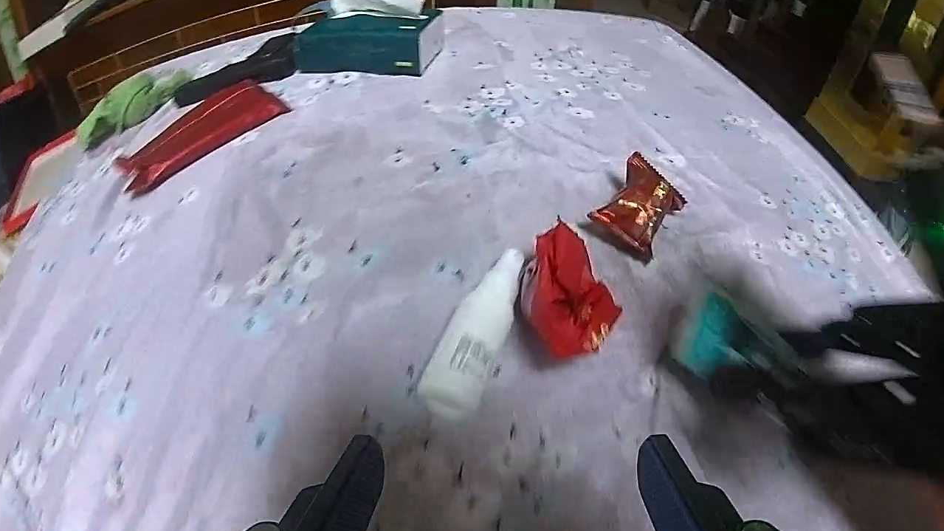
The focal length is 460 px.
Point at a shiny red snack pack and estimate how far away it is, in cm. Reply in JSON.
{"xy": [635, 209], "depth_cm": 27.7}
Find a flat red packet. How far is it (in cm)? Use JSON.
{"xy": [200, 133], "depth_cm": 31.4}
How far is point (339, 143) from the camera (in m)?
0.332
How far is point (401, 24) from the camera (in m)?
0.374
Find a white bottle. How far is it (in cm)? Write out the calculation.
Pixel: (472, 338)
Opposite edges: (450, 322), (503, 344)
Span in pixels = √((503 − 450)² + (344 − 322)²) = 57 px
Physical span ≈ 2.8 cm
Distance from the camera = focal length × physical span ÷ span in pixels = 460 × 2.8 ÷ 57 = 22.6 cm
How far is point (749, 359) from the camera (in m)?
0.198
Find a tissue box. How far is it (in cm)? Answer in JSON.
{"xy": [367, 38], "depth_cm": 37.6}
